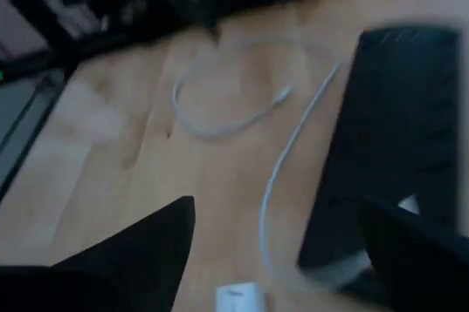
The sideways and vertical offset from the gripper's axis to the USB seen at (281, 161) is 0.9 in to the right and 1.8 in down.
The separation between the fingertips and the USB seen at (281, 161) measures 6.7 in.
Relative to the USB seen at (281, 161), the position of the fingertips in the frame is lower.
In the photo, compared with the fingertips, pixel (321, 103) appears higher.
